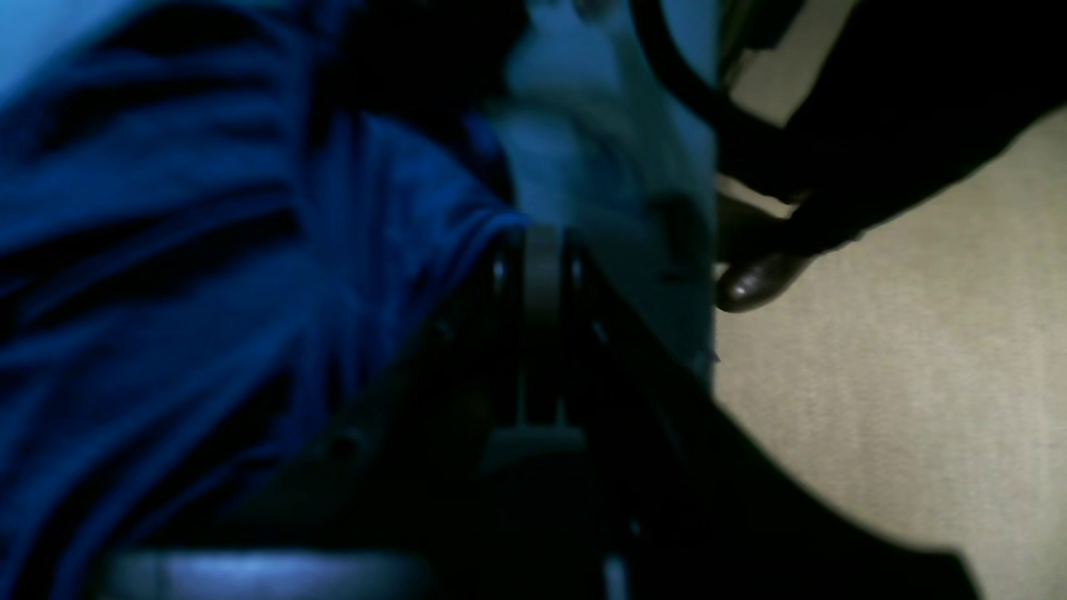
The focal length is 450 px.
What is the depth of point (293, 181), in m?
0.20
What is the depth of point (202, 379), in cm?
18.7
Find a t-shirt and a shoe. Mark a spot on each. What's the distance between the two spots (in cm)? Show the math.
T-shirt: pixel (209, 251), depth ≈ 19.8 cm
Shoe: pixel (758, 279), depth ≈ 88.7 cm
Offset across the image ≈ 57.2 cm
Depth offset = 88.7 - 19.8 = 68.9 cm
Straight-line distance = sqrt(offset across the image^2 + depth offset^2) = sqrt(57.2^2 + 68.9^2) = 89.5 cm
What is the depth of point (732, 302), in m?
0.89
